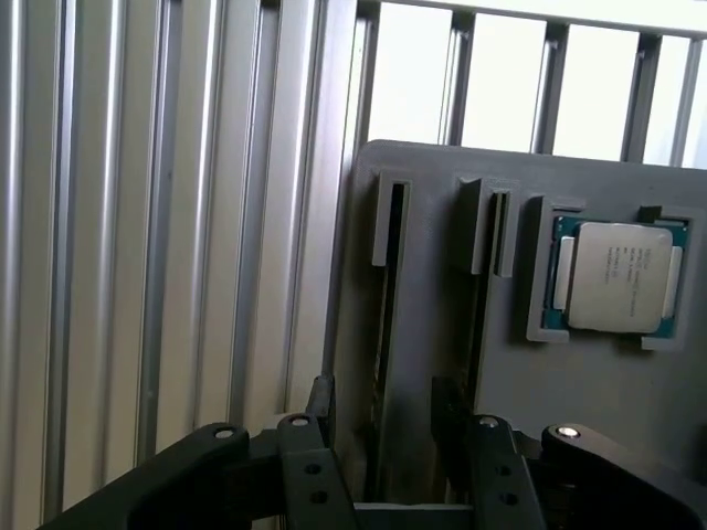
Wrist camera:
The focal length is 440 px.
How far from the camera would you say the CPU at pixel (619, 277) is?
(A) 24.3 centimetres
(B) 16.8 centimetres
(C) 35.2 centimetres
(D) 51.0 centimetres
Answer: (B)
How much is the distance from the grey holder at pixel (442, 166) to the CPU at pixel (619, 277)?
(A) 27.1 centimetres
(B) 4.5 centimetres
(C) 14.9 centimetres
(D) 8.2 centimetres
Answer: (D)
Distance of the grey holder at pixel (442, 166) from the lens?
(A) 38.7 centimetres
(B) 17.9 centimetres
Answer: (B)
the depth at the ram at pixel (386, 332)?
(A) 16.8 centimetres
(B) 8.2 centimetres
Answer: (A)
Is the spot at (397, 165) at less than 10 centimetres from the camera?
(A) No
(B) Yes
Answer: (A)
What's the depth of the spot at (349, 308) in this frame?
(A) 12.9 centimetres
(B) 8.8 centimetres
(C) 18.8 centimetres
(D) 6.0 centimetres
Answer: (C)
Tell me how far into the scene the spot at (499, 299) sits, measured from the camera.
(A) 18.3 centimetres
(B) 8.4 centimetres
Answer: (A)
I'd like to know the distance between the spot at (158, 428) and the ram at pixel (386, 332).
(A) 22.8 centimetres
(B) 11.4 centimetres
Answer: (B)
